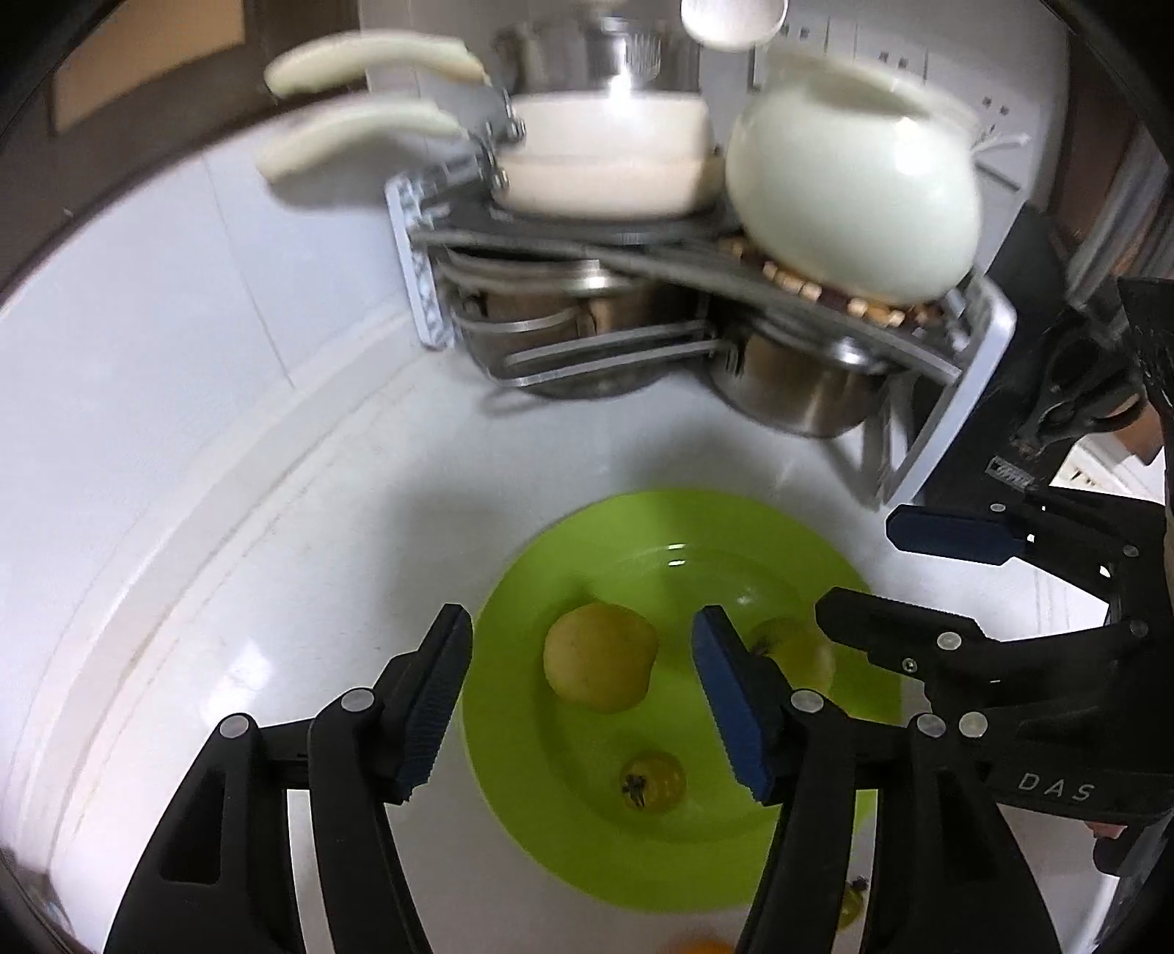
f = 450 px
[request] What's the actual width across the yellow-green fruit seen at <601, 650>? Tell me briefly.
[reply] About 0.045 m.
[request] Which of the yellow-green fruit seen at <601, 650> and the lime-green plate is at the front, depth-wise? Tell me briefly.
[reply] Pretty sure it's the yellow-green fruit.
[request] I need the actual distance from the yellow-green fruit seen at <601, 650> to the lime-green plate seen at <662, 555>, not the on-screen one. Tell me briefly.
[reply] Just about 0.085 m.
